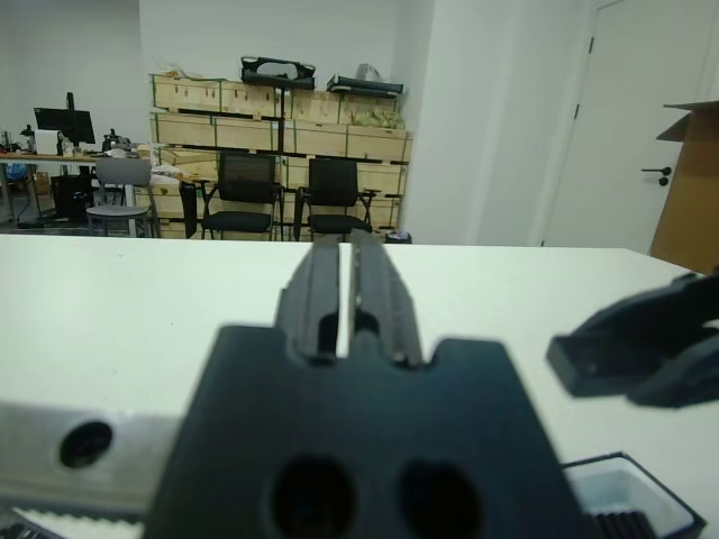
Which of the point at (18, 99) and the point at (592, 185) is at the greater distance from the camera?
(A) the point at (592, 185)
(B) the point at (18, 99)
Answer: B
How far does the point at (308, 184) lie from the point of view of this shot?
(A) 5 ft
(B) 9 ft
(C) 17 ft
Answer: B
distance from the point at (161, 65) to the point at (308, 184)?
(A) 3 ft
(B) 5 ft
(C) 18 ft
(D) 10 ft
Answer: B
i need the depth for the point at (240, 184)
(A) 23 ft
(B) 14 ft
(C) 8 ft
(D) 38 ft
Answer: C
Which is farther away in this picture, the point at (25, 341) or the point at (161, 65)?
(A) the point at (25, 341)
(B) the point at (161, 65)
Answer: B
